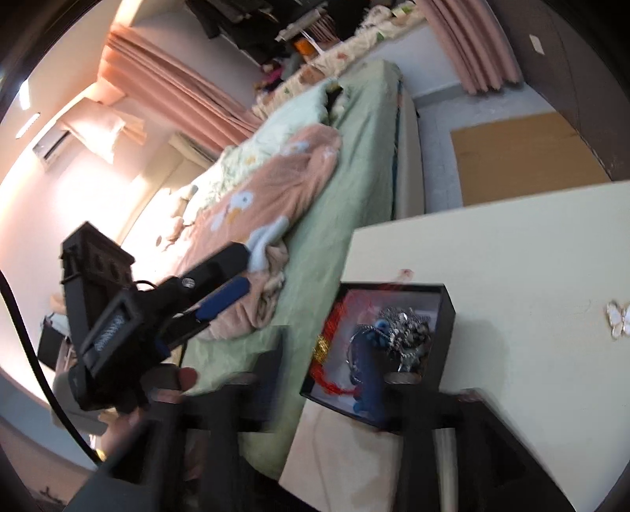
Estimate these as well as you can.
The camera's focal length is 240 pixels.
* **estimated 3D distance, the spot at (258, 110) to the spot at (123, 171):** 1348mm
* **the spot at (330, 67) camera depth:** 1154mm
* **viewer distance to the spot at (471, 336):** 175mm
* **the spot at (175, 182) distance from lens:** 1904mm
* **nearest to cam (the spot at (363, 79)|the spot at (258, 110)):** the spot at (363, 79)
